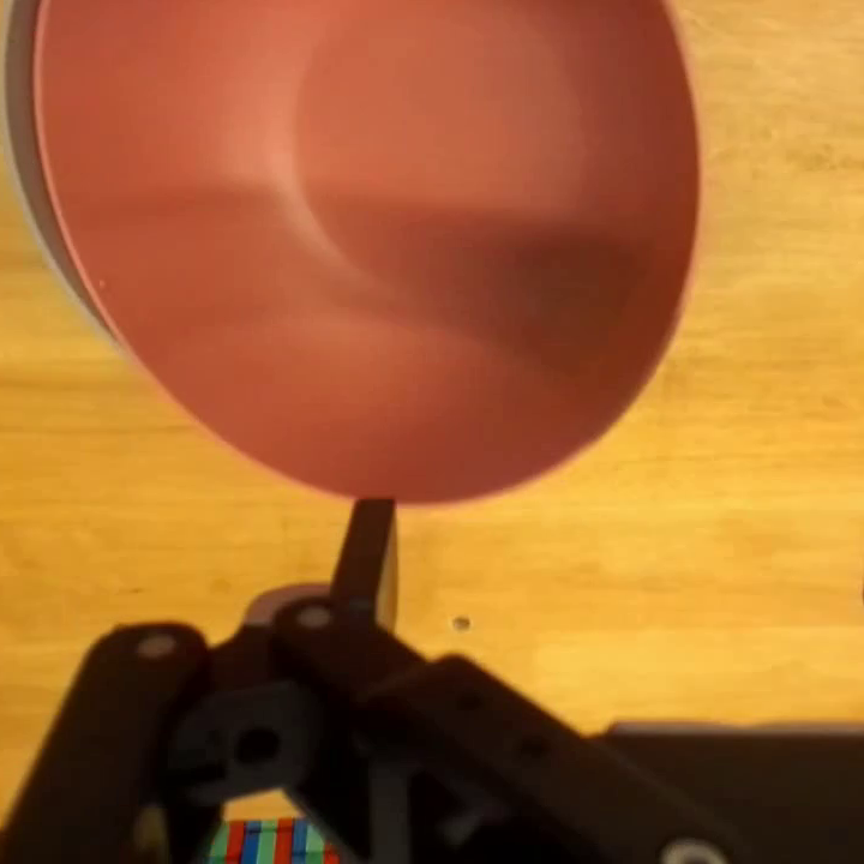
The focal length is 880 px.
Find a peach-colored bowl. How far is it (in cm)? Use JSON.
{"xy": [371, 190], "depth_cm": 29.6}
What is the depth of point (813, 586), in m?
0.428
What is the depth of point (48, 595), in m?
0.400
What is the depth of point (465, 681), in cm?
9.4
